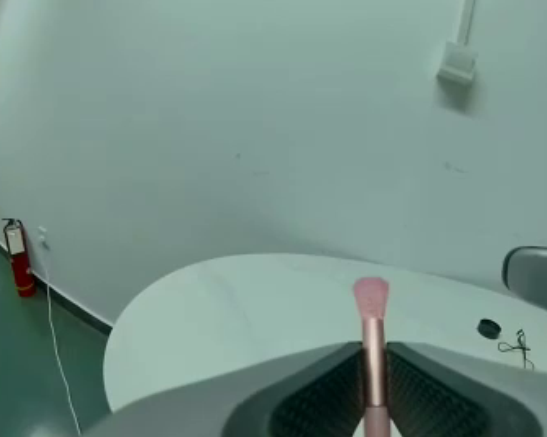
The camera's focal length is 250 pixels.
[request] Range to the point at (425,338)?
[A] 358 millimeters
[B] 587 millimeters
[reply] A
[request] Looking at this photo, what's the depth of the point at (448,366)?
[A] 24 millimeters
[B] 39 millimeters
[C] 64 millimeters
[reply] C
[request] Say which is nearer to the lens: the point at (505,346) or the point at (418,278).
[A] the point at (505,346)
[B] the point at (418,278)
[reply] A
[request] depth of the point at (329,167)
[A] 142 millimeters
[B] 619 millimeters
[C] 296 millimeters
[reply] B
